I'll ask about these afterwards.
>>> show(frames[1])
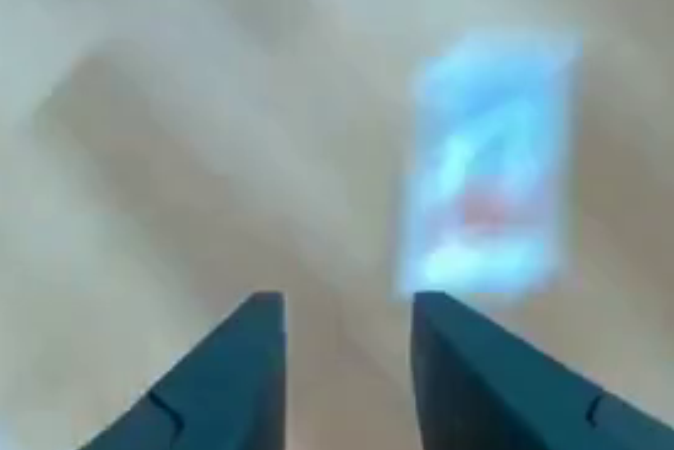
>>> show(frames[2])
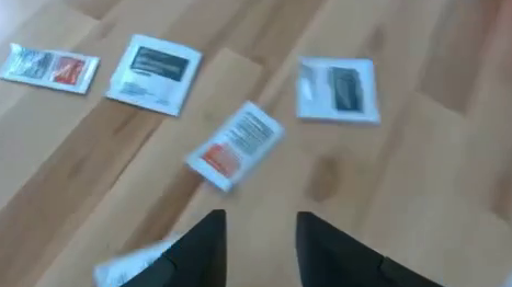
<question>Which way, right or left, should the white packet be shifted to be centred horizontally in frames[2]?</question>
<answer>Right</answer>
